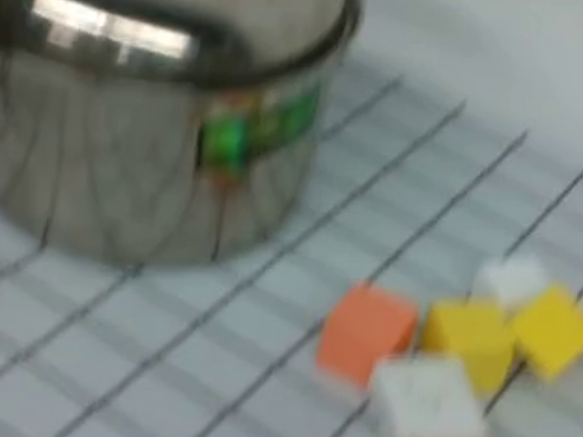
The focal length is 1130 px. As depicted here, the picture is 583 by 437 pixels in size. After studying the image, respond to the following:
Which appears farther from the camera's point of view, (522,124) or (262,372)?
(522,124)

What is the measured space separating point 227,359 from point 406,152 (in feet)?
0.736

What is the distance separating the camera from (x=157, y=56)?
51.7 cm

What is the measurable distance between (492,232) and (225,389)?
8.39 inches

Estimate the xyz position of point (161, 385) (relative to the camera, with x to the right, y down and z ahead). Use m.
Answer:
(-0.062, 0.080, 0.538)

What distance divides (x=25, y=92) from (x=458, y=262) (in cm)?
26.0

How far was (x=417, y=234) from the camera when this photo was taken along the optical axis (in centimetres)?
66.3

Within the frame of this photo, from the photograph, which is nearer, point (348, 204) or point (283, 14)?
point (283, 14)

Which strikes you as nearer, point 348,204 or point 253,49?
point 253,49

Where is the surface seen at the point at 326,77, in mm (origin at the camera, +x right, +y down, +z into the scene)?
(17, -71, 573)

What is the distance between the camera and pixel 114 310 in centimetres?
57.0

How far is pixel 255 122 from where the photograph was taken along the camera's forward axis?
1.813 feet

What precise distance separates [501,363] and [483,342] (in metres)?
0.016

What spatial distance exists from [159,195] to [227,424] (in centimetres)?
12.1

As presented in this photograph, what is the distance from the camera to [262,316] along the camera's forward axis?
58.6cm

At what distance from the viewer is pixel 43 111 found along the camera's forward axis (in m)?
0.545

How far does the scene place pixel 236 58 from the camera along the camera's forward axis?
52.8 centimetres

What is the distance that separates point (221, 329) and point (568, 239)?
23.2 cm

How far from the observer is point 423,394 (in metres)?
0.531

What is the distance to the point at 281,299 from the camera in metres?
0.598

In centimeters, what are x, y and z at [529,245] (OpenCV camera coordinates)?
(14.1, 1.6, 67.2)
